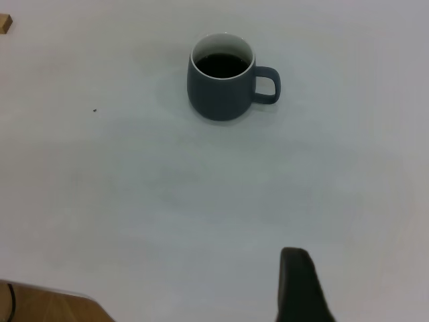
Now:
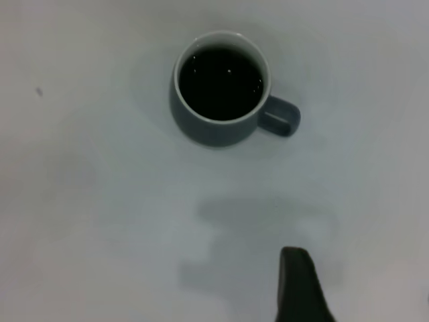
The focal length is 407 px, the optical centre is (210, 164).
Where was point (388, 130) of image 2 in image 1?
[345, 96]
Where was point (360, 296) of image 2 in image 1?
[362, 205]
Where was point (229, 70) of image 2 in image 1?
[223, 68]
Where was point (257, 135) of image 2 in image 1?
[253, 112]
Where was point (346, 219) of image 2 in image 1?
[334, 156]
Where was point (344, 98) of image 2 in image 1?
[308, 83]
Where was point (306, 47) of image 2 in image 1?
[272, 58]
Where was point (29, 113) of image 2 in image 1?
[85, 123]
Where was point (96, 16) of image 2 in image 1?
[124, 61]
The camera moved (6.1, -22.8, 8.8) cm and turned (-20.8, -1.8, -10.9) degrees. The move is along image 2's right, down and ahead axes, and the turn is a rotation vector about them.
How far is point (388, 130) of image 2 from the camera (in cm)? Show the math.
Match in image 1: (345, 96)
Lens distortion: small
Without the rotation = (345, 96) rotated by (20.8, 1.8, 10.9) degrees = (405, -40)
Parallax in y = -40 - 130 = -170 px
Pixels from centre = -40 - 164 = -204 px
Depth = (focal length * move down - pixels from centre * move ahead) / parallax = (407 * (-22.8) - (-204) * 8.8) / (-170) = (-9279.6 - (-1795.2)) / (-170) = -7484.4 / (-170) = 44.0 cm
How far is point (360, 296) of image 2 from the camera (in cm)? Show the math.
Match in image 1: (362, 205)
Lens distortion: small
Without the rotation = (362, 205) rotated by (20.8, 1.8, 10.9) degrees = (383, 86)
Parallax in y = 86 - 296 = -210 px
Pixels from centre = 86 - 164 = -78 px
Depth = (focal length * move down - pixels from centre * move ahead) / parallax = (407 * (-22.8) - (-78) * 8.8) / (-210) = (-9279.6 - (-686.4)) / (-210) = -8593.2 / (-210) = 40.9 cm
